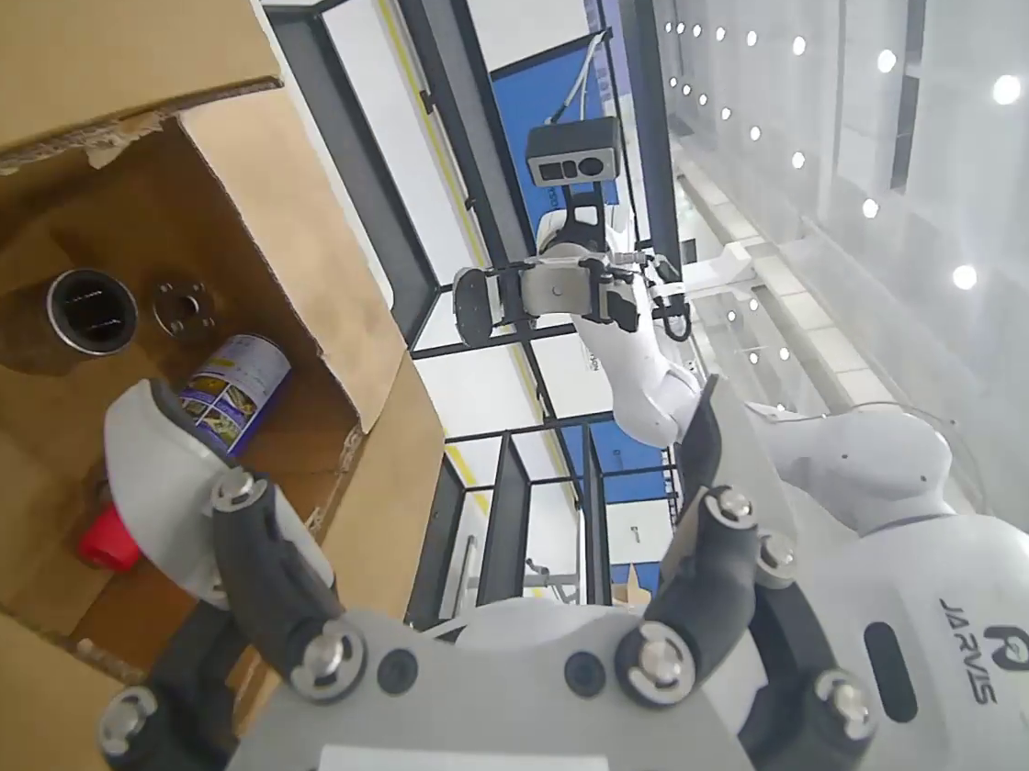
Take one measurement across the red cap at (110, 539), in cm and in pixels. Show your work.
Actual size ≈ 3.4 cm
Endpoints: (90, 526), (139, 558)
Apparent size = √((139 − 90)² + (558 − 526)²) = 59 px
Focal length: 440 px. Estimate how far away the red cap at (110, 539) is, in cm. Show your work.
Distance = focal length × actual size / apparent size = 440 × 3.4 / 59 = 25.4 cm
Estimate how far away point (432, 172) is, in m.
2.826
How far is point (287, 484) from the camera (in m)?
0.300
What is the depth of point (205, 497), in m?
0.075
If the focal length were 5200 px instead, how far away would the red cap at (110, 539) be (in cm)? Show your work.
Distance = focal length × actual size / apparent size = 5200 × 3.4 / 59 = 299.7 cm
